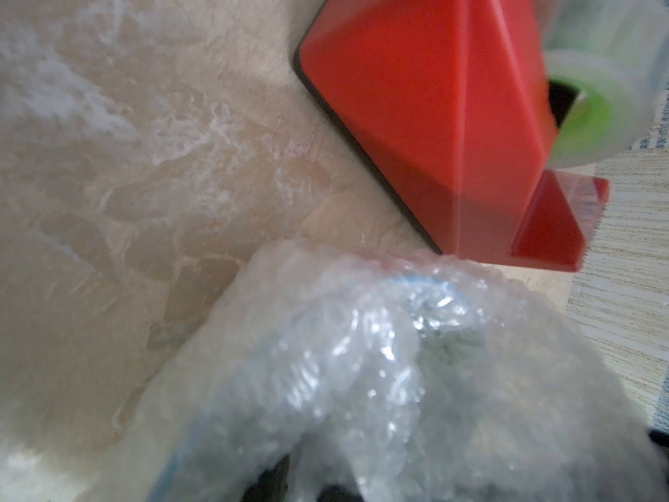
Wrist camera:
<question>Calculate the tool-frame translation, excluding approach, that aligns the gripper with the tape roll @ (610,44).</question>
<answer>Right: 7.6 cm, then up: 9.8 cm.</answer>
<question>tell me up or down in the wrist image to point at the red tape dispenser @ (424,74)</question>
<answer>Up.</answer>
<question>What's the approach distance from the fingertips to the tape roll @ (610,44)?</question>
<answer>2.2 cm.</answer>
<question>How far does the arm still need to advance before the fingertips are even with the red tape dispenser?</question>
<answer>3.0 cm.</answer>
